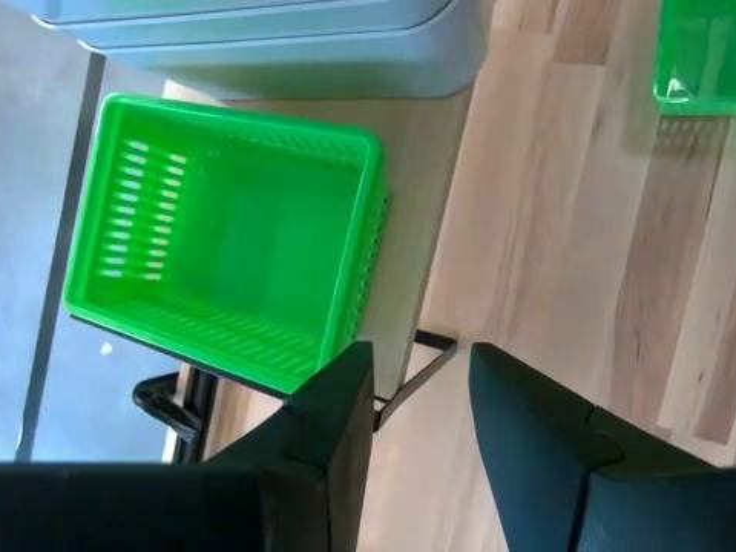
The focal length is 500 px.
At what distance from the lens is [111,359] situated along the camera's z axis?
1638mm

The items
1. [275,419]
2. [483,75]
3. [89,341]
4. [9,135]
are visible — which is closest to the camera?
[275,419]

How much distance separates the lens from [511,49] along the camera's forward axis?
1.277 feet

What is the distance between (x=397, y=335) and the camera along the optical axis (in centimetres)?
26.0

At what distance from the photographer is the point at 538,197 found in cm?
37.7

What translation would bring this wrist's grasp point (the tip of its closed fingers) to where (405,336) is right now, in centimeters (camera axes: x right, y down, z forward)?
(0.6, 1.1, 14.9)

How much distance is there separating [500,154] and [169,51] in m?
0.258

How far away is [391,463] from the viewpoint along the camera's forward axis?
0.411m

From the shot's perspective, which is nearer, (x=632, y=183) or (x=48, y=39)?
(x=632, y=183)

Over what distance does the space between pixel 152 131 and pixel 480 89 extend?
25.2cm

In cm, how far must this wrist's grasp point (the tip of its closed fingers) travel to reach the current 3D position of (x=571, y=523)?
5.0

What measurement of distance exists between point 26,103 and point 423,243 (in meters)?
2.059

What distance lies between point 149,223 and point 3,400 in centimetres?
196.3

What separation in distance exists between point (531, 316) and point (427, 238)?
0.161 metres

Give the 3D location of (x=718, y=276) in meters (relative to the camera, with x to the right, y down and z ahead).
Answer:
(0.242, 0.000, 0.331)

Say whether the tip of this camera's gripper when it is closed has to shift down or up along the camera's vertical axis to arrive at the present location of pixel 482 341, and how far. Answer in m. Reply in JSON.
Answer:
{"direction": "down", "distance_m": 0.031}

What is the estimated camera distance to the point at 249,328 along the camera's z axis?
268mm

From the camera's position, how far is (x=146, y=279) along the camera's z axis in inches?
11.69

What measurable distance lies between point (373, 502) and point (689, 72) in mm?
408

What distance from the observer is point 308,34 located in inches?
6.78

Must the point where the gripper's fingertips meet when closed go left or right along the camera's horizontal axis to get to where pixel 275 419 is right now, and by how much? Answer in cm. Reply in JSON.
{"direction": "left", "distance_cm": 2.7}

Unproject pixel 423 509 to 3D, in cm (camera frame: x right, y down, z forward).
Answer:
(4.6, 19.0, 40.0)

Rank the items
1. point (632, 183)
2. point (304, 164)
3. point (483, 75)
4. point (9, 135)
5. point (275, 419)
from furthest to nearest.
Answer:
point (9, 135) > point (483, 75) > point (632, 183) > point (304, 164) > point (275, 419)

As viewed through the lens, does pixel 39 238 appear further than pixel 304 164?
Yes

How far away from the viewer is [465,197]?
15.68 inches

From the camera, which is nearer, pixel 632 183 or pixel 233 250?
pixel 233 250

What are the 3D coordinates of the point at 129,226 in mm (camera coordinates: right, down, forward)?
(-134, -28, 283)
